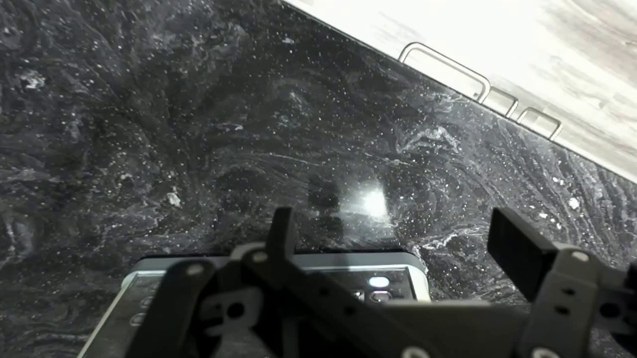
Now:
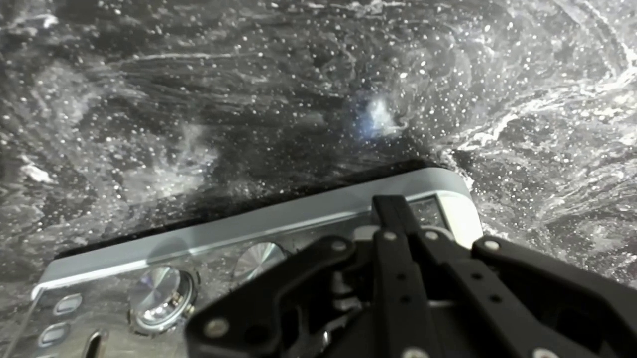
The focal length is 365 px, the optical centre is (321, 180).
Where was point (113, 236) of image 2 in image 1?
[190, 252]
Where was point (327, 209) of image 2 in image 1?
[340, 264]
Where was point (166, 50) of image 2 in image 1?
[287, 155]
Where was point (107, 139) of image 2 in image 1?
[229, 190]
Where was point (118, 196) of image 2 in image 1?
[212, 225]
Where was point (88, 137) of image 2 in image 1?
[218, 186]
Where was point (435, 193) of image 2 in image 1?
[407, 266]
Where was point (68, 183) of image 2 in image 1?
[188, 209]
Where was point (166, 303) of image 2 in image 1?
hidden
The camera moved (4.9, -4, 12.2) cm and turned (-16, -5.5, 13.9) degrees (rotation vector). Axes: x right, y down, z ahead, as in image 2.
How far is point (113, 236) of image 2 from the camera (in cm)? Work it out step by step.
In image 1: (190, 252)
Lens distortion: small
Without the rotation = (190, 252) rotated by (16, 5.5, -13.9) degrees = (239, 173)
Disparity in x = 239 − 113 = 126 px
Pixels from centre = 239 − 321 = -82 px
Depth = (focal length × move right − pixels from centre × move ahead) / disparity = (365 × 4.9 − (-82) × 12.2) / 126 = (1788.5 − (-1000.4)) / 126 = 2788.9 / 126 = 22.1 cm
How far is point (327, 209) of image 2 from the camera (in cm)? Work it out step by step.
In image 1: (340, 264)
Lens distortion: small
Without the rotation = (340, 264) rotated by (16, 5.5, -13.9) degrees = (382, 151)
Disparity in y = 151 − 209 = -58 px
Pixels from centre = 151 − 180 = -29 px
Depth = (focal length × move down − pixels from centre × move ahead) / disparity = (365 × (-4) − (-29) × 12.2) / (-58) = (-1460 − (-353.8)) / (-58) = -1106.2 / (-58) = 19.1 cm
